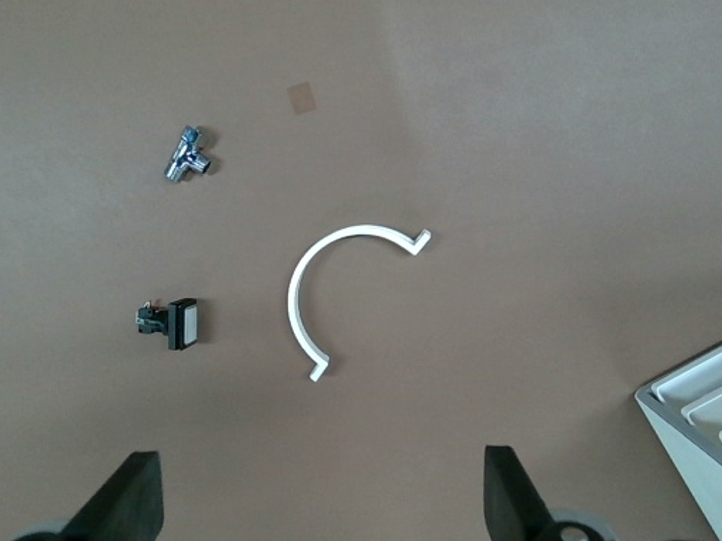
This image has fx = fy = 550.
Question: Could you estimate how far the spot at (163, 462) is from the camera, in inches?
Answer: 24.7 in

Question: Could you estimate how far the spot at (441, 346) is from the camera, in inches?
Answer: 23.5 in

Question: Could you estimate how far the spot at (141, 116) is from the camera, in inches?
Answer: 22.5 in

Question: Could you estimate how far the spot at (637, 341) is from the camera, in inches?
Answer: 23.2 in

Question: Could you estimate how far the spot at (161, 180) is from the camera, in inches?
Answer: 22.9 in

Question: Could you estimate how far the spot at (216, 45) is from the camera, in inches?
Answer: 22.0 in

